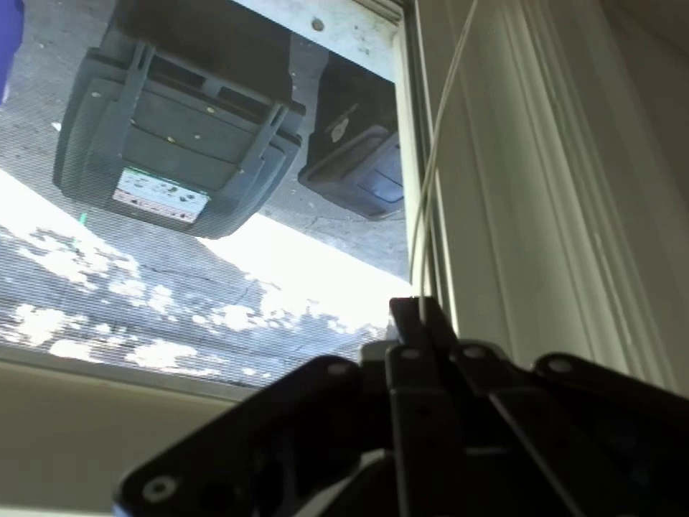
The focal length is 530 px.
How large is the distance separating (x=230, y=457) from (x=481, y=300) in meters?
0.23

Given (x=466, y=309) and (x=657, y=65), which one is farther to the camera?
(x=657, y=65)

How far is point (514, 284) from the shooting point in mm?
314

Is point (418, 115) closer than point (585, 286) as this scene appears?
No

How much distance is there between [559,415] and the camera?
9.8cm

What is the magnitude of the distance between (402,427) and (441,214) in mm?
240

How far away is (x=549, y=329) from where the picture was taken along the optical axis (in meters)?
0.30

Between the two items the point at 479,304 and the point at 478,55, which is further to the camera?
the point at 478,55

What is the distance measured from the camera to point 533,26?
1.310ft

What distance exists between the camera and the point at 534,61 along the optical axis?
38.1 cm

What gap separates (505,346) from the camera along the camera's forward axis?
29.2cm

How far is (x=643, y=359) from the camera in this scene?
270mm

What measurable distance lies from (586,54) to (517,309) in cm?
22.6

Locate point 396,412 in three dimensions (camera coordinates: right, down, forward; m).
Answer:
(0.010, 0.029, 0.098)

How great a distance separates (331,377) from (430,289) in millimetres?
198

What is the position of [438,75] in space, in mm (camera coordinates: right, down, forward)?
(68, -134, 391)

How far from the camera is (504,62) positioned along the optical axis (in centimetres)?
40.1
